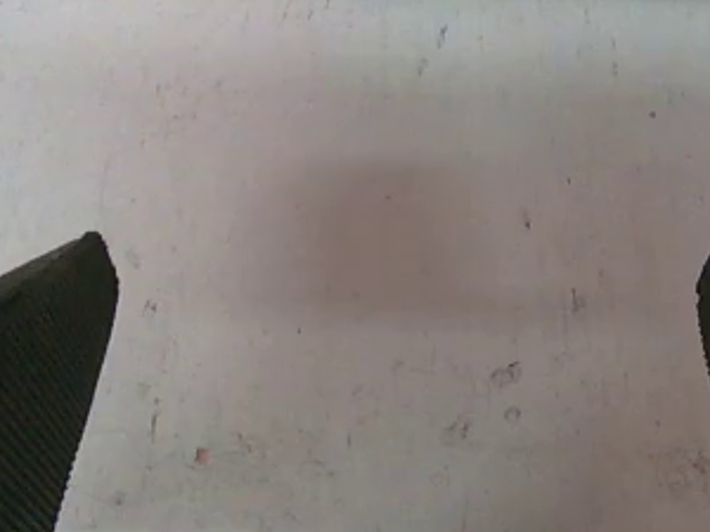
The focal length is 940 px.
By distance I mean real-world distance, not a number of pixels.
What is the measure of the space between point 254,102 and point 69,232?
0.05 meters

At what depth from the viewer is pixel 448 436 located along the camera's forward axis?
0.619ft

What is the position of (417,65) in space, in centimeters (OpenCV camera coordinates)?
(1.5, -4.8, 21.9)

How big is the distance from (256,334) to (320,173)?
0.127 feet

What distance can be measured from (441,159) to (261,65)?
0.160 feet

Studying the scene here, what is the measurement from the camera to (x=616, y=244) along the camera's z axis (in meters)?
0.20

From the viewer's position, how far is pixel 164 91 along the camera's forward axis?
218 millimetres

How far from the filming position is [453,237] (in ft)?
0.67

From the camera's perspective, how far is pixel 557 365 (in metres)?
0.19

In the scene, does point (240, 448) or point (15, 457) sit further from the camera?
point (240, 448)

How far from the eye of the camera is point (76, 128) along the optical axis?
0.21 metres

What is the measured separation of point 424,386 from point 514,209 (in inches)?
1.73

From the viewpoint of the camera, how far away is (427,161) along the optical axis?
0.21 metres

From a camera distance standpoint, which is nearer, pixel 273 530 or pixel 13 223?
pixel 273 530

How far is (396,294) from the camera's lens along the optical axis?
199 millimetres

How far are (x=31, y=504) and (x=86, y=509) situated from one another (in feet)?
0.20

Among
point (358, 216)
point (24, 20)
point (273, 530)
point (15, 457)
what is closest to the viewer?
point (15, 457)

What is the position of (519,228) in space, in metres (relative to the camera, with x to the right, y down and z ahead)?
(0.036, -0.008, 0.203)

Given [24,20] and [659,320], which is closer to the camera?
[659,320]

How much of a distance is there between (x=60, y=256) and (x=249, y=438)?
0.07 metres

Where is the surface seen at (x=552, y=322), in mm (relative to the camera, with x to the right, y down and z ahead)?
(41, 12, 196)

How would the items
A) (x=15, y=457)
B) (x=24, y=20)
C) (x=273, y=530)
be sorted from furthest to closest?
(x=24, y=20) → (x=273, y=530) → (x=15, y=457)

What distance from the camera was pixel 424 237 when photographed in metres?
0.20
